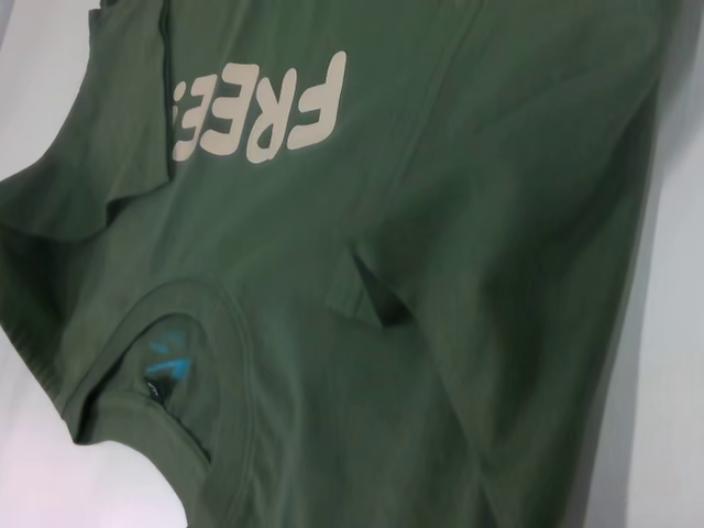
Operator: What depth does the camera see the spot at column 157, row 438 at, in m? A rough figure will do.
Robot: 0.36
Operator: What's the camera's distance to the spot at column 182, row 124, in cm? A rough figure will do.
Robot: 43
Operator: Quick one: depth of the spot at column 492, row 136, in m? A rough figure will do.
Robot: 0.24
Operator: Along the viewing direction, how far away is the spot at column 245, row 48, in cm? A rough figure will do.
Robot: 39
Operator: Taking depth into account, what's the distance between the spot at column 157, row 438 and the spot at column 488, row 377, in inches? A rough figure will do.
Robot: 8
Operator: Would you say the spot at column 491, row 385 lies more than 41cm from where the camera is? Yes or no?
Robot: No
